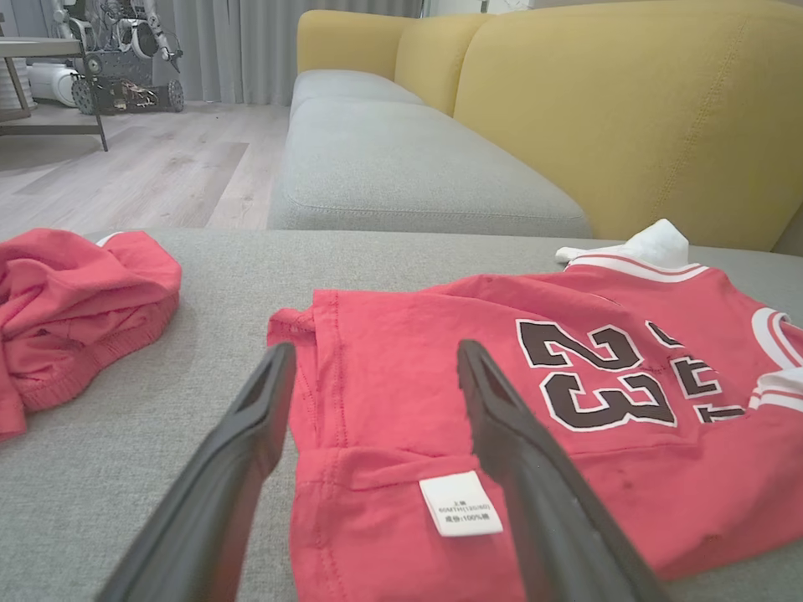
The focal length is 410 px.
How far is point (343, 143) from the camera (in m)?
0.857
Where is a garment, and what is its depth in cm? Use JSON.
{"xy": [48, 303], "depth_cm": 21.3}
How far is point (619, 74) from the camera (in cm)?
71.6
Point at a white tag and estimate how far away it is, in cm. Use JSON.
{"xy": [457, 500], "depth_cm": 17.2}
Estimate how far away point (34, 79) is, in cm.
266.6
